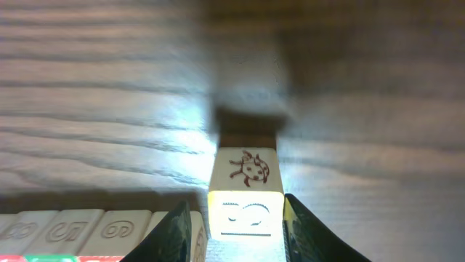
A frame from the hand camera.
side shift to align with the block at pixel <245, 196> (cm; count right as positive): +0.6
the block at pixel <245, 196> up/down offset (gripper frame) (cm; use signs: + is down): -0.9
